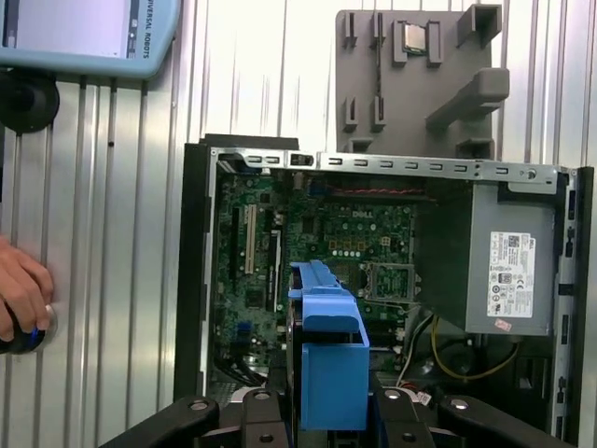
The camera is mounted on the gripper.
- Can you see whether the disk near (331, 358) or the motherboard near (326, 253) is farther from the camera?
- That would be the motherboard.
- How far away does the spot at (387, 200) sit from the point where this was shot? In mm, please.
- Estimated at 398 mm.
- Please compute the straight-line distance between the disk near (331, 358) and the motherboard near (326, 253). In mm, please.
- Around 361 mm, point to point.
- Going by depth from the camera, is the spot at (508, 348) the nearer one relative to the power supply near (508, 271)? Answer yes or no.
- No
